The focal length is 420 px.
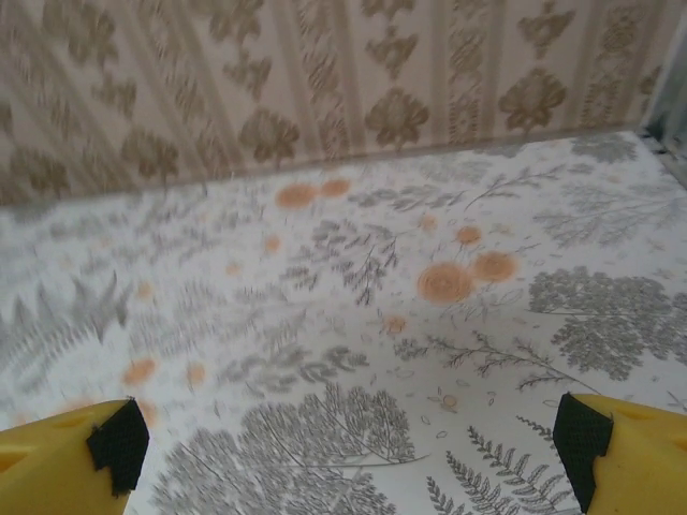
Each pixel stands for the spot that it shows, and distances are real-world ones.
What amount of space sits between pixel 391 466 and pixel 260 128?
0.36m

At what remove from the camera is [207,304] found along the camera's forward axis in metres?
0.34

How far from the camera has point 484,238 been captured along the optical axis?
1.134 ft

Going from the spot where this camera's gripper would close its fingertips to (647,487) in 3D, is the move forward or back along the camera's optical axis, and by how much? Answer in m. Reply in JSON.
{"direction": "back", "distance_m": 0.025}

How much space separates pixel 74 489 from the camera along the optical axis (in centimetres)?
7.1

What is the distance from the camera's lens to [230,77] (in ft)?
1.35

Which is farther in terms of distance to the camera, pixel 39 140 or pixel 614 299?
pixel 39 140

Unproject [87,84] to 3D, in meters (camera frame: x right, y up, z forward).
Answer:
(-0.260, 0.174, 0.416)

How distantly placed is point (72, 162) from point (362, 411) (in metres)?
0.45

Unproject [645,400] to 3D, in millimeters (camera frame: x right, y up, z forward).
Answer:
(174, -83, 241)

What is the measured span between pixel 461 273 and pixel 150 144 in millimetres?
365

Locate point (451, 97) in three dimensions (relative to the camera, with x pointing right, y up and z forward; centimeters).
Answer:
(10.7, 16.4, 42.8)

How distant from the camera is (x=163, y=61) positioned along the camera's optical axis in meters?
0.40

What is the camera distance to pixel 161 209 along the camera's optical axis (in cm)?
43.9

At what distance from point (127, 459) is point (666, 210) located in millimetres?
404

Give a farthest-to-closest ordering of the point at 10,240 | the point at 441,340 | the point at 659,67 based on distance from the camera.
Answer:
the point at 10,240, the point at 659,67, the point at 441,340

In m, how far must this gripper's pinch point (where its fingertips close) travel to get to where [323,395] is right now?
0.19

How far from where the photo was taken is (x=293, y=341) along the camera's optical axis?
304 mm

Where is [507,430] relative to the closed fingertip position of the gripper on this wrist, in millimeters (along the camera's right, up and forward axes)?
(92, -65, 148)

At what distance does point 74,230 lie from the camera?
43.7 cm

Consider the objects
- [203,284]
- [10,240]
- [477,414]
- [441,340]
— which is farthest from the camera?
[10,240]

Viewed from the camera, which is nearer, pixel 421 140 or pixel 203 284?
pixel 203 284

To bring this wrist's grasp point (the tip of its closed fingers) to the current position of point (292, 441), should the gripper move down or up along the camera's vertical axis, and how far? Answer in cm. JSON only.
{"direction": "down", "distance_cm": 7.7}

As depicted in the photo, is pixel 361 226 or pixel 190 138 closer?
pixel 361 226

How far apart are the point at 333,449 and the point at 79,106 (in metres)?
0.42

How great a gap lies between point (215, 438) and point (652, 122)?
1.648 ft

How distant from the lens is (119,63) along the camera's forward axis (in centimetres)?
40.1
